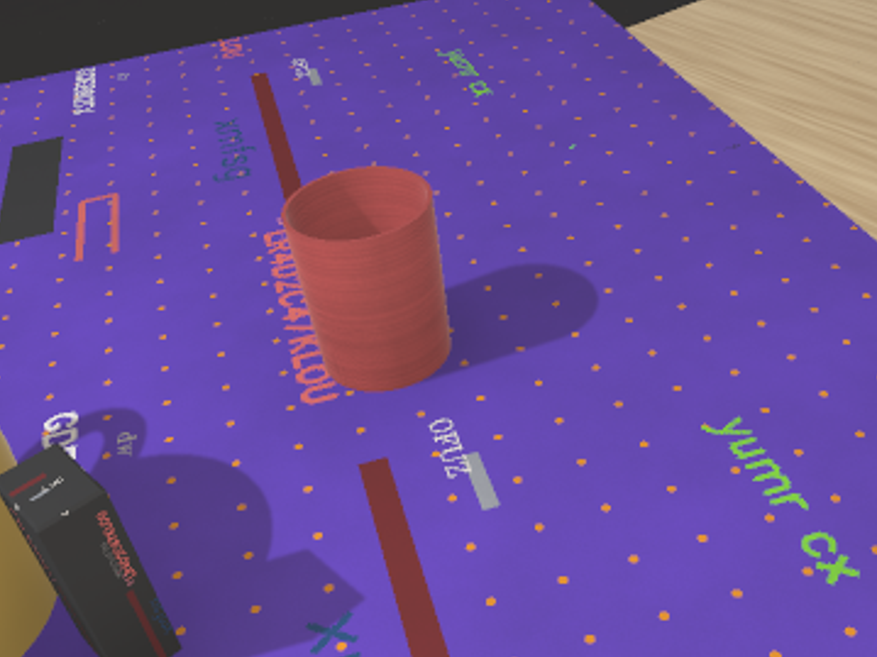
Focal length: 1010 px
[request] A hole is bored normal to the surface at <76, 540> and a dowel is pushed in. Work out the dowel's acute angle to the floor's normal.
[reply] roughly 90 degrees
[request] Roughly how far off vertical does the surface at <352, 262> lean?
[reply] roughly 1 degree
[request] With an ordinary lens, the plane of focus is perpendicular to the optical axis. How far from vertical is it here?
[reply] roughly 36 degrees
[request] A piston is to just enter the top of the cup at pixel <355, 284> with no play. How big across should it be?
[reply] roughly 4cm
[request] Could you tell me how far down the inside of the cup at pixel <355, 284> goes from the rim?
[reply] roughly 5cm
